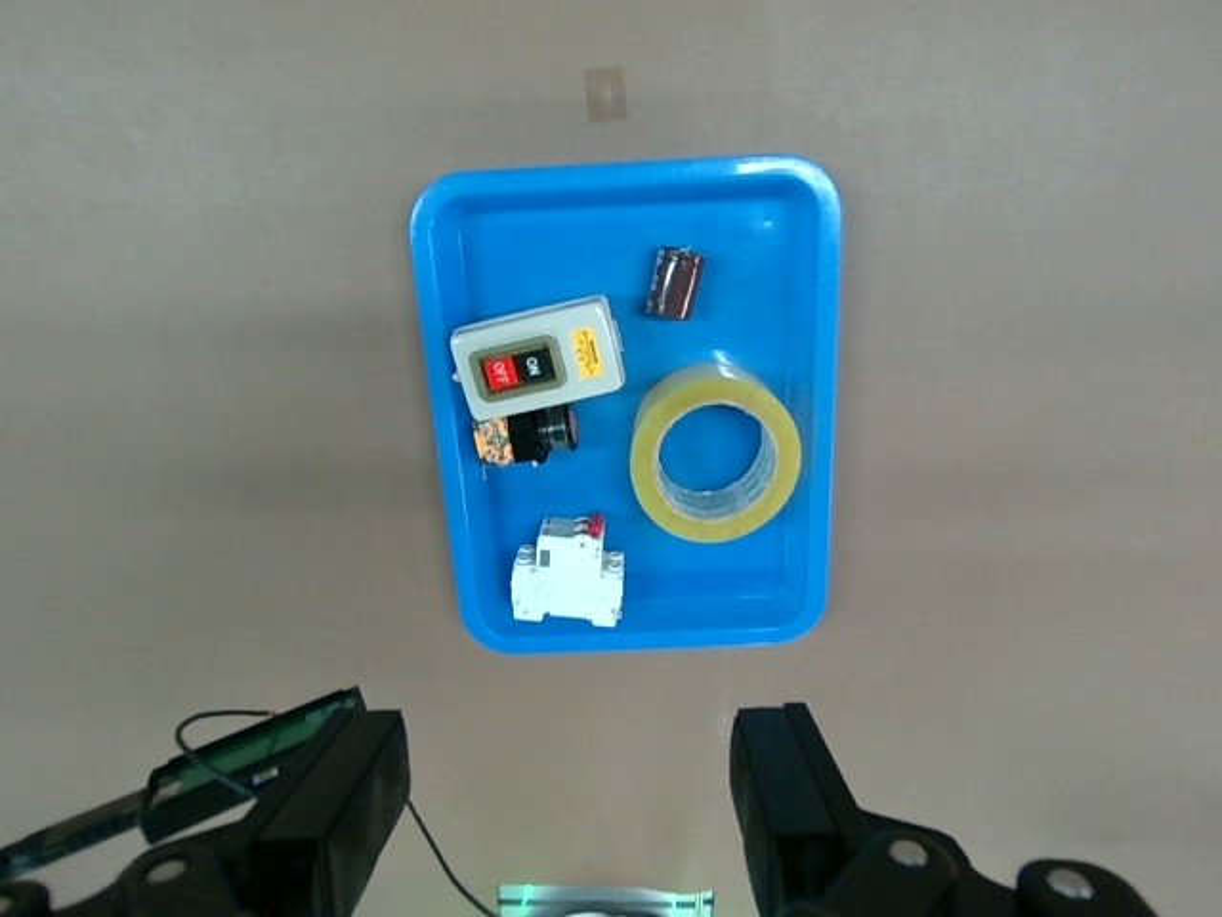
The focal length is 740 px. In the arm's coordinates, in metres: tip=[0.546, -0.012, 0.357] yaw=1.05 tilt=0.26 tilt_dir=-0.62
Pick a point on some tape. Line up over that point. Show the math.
Tape: at (728, 514)
Going straight down, the gripper lands at: (614, 378)
Offset right in the picture ≈ 0.076 m
Offset up in the picture ≈ -0.083 m
Picture right, in the arm's axes = (cos(yaw), sin(yaw)) = (cos(1.05), sin(1.05)) = (0.498, 0.867)
Picture up, in the arm's axes = (-sin(yaw), cos(yaw)) = (-0.867, 0.498)
Move = offset right · picture right + offset up · picture up = 0.076 · (0.498, 0.867) + (-0.083) · (-0.867, 0.498) = (0.110, 0.025) m
Goal = tip + move = (0.546, -0.012) + (0.110, 0.025) = (0.656, 0.013) m
Distance to move = √(0.110² + 0.025²) = 0.113 m
Lined up before moving (within 0.02 m)? 0.113 ≥ 0.02, so no
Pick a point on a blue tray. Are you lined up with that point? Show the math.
Blue tray: at (510, 239)
Going straight down, the gripper lands at: (614, 378)
Offset right in the picture ≈ -0.065 m
Offset up in the picture ≈ 0.092 m
Picture right, in the arm's axes = (cos(yaw), sin(yaw)) = (cos(1.05), sin(1.05)) = (0.498, 0.867)
Picture up, in the arm's axes = (-sin(yaw), cos(yaw)) = (-0.867, 0.498)
Move = offset right · picture right + offset up · picture up = -0.065 · (0.498, 0.867) + 0.092 · (-0.867, 0.498) = (-0.112, -0.011) m
Goal = tip + move = (0.546, -0.012) + (-0.112, -0.011) = (0.434, -0.023) m
Distance to move = √((-0.112)² + (-0.011)²) = 0.113 m
Lined up (within 0.02 m)? 0.113 ≥ 0.02, so no
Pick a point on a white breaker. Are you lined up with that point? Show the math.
White breaker: at (566, 577)
Going straight down, the gripper lands at: (614, 378)
Offset right in the picture ≈ -0.035 m
Offset up in the picture ≈ -0.132 m
Picture right, in the arm's axes = (cos(yaw), sin(yaw)) = (cos(1.05), sin(1.05)) = (0.498, 0.867)
Picture up, in the arm's axes = (-sin(yaw), cos(yaw)) = (-0.867, 0.498)
Move = offset right · picture right + offset up · picture up = -0.035 · (0.498, 0.867) + (-0.132) · (-0.867, 0.498) = (0.097, -0.096) m
Goal = tip + move = (0.546, -0.012) + (0.097, -0.096) = (0.643, -0.108) m
Distance to move = √(0.097² + (-0.096)²) = 0.136 m
Lined up (within 0.02 m)? 0.136 ≥ 0.02, so no
